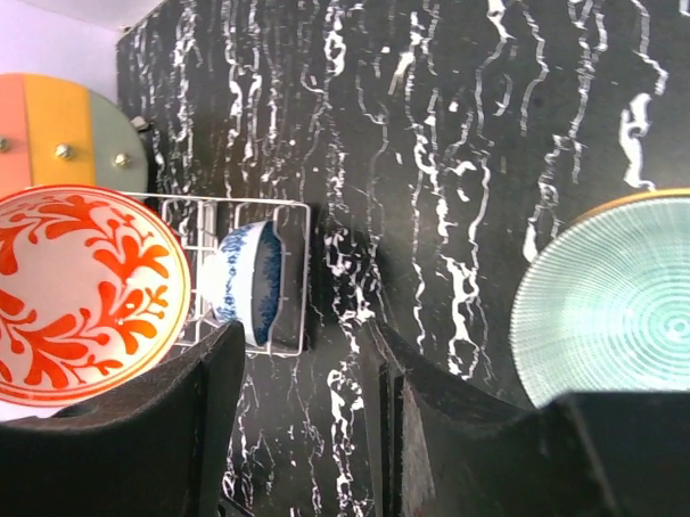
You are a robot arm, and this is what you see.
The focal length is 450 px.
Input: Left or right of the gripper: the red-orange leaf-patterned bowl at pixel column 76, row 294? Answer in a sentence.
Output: Horizontally, the red-orange leaf-patterned bowl is offset from the gripper to the left.
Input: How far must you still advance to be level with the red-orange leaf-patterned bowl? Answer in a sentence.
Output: Depth-wise, along the approach, the red-orange leaf-patterned bowl lies in front of the fingers by 2.6 inches.
